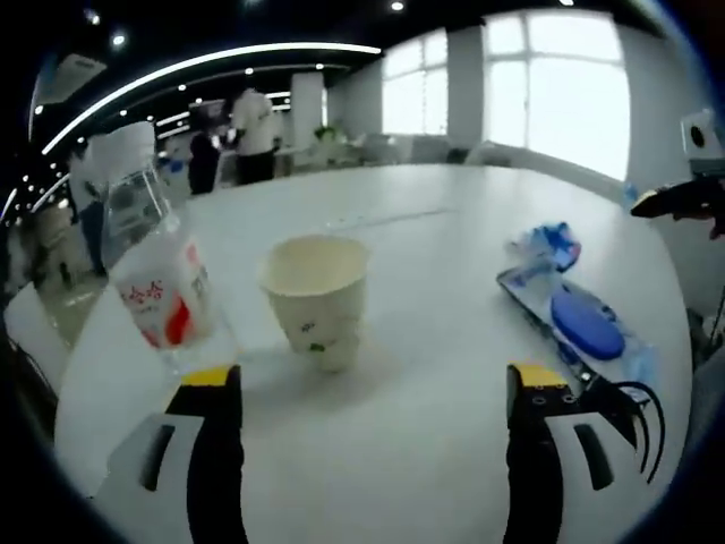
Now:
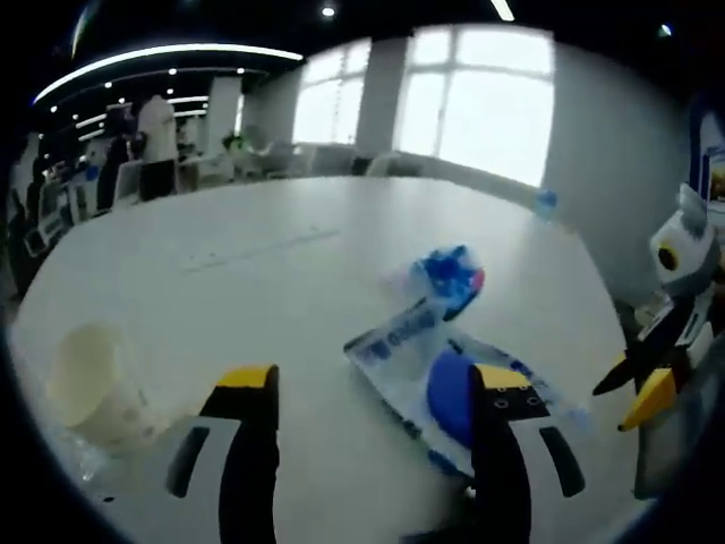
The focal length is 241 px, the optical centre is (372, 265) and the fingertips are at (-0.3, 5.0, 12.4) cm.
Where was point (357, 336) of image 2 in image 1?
[505, 270]
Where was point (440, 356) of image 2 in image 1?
[556, 293]
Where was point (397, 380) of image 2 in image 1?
[532, 301]
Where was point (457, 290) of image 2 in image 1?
[561, 255]
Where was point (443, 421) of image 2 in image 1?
[565, 328]
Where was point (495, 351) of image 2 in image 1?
[592, 297]
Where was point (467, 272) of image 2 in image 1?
[568, 243]
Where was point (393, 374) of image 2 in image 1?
[529, 297]
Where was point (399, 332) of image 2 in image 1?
[530, 271]
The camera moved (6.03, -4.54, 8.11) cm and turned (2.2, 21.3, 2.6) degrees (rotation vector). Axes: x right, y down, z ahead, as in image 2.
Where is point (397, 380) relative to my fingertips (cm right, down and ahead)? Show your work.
Same point in image 1: (532, 301)
Lens distortion: noticeable, but triangulation still works here
With the camera's turn undone = (532, 301) rotated by (-2.2, -21.3, -2.6) degrees = (426, 300)
Parallax in y = 300 − 380 = -80 px
Pixels from centre = 300 − 265 = 35 px
Depth = (focal length × move down − pixels from centre × move ahead) / parallax = (241 × (-4.54) − 35 × 8.11) / (-80) = (-1094.14 − 283.85) / (-80) = -1377.99 / (-80) = 17.2 cm
Right of the camera ≈ 1.9 cm
Down from the camera ≈ 8.9 cm
Offset = (right, down, depth) − fingertips = (1.9, 8.9, 17.2) − (-0.3, 5.0, 12.4) = (2.2, 3.9, 4.8) cm
Is that point where the fingertips would close? no
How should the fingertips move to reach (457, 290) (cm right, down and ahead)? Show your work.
Same point in image 1: (561, 255)
Lens distortion: too large to triangulate
Estimated depth ≈ 28.7 cm
Right of the camera ≈ 10.6 cm
Down from the camera ≈ 3.1 cm
Offset = (right, down, depth) − fingertips = (10.6, 3.1, 28.7) − (-0.3, 5.0, 12.4) = (10.9, -1.9, 16.3) cm
Is that point where the fingertips would close? no
